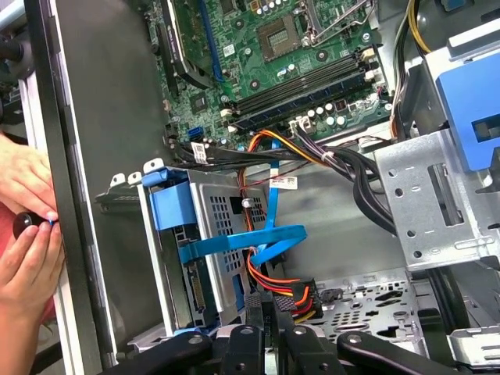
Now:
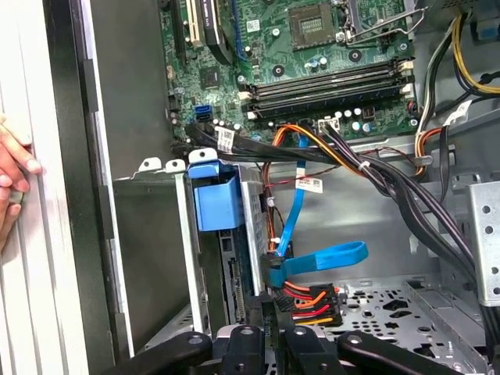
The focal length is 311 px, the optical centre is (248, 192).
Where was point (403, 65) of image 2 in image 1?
[364, 53]
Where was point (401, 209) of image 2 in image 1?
[354, 191]
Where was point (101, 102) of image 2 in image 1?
[77, 136]
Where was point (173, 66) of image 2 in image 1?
[169, 99]
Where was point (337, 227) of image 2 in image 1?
[332, 224]
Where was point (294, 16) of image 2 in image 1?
[262, 33]
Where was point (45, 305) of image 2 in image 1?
hidden
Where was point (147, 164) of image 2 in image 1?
[115, 179]
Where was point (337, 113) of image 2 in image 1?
[309, 112]
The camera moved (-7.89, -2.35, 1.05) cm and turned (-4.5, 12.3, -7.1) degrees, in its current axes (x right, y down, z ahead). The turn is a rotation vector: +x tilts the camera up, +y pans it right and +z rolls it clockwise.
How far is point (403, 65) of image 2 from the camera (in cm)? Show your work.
Match in image 1: (364, 53)
Lens distortion: small
Without the rotation = (364, 53) rotated by (4.5, -12.3, 7.1) degrees = (312, 43)
Disparity in x = 312 - 403 = -91 px
Pixels from centre = 312 - 248 = 64 px
Depth = (focal length · move right - pixels from centre · move ahead) / disparity = (311 · (-7.89) - 64 · 1.05) / (-91) = (-2453.79 - 67.2) / (-91) = -2520.99 / (-91) = 27.7 cm
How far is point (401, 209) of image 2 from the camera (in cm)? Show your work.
Match in image 1: (354, 191)
Lens distortion: small
Without the rotation = (354, 191) rotated by (4.5, -12.3, 7.1) degrees = (285, 176)
Disparity in x = 285 - 401 = -116 px
Pixels from centre = 285 - 248 = 37 px
Depth = (focal length · move right - pixels from centre · move ahead) / disparity = (311 · (-7.89) - 37 · 1.05) / (-116) = (-2453.79 - 38.85) / (-116) = -2492.64 / (-116) = 21.5 cm
